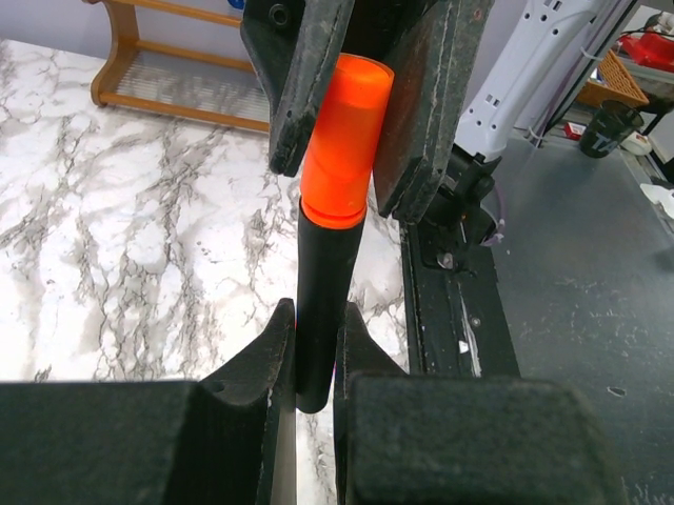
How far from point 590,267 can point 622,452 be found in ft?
0.939

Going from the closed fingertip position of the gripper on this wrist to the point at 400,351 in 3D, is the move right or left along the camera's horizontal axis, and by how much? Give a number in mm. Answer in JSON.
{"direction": "right", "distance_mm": 79}

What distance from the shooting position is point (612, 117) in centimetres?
79.7

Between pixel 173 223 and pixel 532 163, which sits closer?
pixel 173 223

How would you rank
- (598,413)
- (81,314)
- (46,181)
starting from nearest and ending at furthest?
1. (81,314)
2. (598,413)
3. (46,181)

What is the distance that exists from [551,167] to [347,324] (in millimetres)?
828

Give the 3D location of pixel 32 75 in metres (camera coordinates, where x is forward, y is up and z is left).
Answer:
(0.661, 0.295, 0.499)

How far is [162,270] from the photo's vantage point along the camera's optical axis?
0.496 metres

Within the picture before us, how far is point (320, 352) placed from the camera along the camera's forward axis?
0.118 metres

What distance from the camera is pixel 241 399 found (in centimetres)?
6.6

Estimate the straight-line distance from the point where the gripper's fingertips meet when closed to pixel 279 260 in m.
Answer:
0.399

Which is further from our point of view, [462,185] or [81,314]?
[462,185]

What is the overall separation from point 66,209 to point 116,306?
165 mm

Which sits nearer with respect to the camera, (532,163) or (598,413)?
(598,413)

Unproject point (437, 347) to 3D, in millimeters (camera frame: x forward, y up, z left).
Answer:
(512, -112, -121)

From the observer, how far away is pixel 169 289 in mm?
482

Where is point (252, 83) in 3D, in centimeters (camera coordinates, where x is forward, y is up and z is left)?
(76.1, 32.3, 16.4)

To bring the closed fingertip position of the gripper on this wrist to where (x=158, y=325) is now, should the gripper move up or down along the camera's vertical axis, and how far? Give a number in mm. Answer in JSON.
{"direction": "down", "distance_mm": 56}

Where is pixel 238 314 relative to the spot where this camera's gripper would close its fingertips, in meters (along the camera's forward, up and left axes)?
(0.334, -0.047, 0.113)

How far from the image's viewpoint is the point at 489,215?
672mm

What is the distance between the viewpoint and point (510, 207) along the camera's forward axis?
2.308 ft

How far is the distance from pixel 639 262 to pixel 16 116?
1008 mm

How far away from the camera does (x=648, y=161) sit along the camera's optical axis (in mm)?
907

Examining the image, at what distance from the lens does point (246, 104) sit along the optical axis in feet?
2.370

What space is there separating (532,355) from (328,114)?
0.536 m

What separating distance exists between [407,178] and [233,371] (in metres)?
0.052

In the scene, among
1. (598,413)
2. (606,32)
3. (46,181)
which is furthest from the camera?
(606,32)
